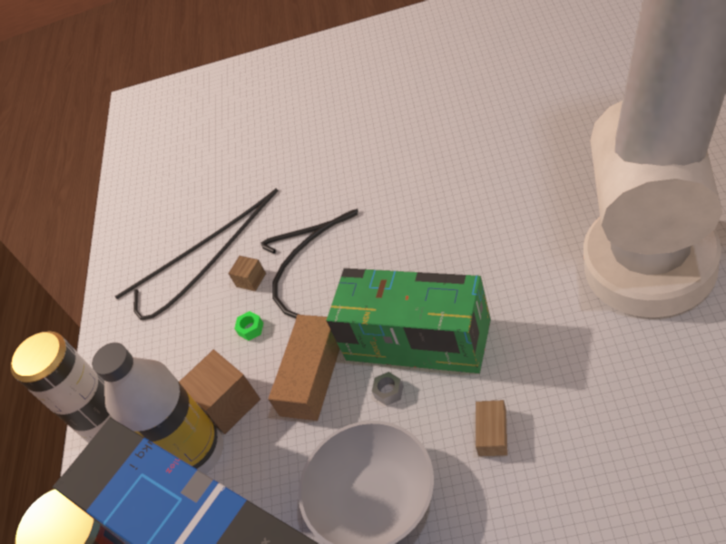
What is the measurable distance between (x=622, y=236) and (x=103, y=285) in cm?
59.2

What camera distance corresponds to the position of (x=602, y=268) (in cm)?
76.4

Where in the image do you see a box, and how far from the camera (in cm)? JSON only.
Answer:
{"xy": [411, 319], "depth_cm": 73.6}

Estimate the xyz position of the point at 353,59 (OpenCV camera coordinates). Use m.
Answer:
(-0.013, -0.287, 1.113)

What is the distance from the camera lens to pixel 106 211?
3.431 feet

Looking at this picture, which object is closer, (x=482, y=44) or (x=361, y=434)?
(x=361, y=434)

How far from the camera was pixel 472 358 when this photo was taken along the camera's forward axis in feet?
2.456

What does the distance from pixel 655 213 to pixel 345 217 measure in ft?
1.209

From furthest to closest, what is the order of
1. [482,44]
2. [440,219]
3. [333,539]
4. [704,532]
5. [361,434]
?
[482,44] → [440,219] → [361,434] → [333,539] → [704,532]

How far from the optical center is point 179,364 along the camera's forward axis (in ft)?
2.838

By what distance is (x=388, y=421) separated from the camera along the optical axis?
0.762 metres

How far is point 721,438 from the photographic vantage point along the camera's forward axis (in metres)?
0.676

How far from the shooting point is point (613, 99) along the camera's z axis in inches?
37.19

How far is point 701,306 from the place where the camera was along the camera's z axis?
0.754m

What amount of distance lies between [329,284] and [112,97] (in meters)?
0.532

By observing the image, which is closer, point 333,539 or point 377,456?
point 333,539

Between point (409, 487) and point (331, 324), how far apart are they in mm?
162

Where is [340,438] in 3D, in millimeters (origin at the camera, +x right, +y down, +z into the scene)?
(-20, 148, 733)
